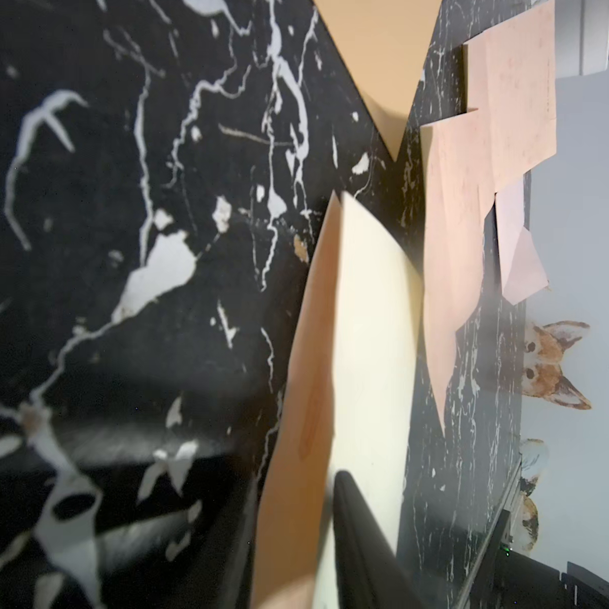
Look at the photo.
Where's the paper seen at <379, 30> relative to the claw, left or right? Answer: right
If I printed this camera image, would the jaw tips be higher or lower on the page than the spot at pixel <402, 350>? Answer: lower
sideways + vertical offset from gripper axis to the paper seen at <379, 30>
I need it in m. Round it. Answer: right: 0.04, up: 0.12
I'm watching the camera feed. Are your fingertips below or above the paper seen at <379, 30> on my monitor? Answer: below
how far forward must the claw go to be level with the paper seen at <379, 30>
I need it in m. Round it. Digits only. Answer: 0.12
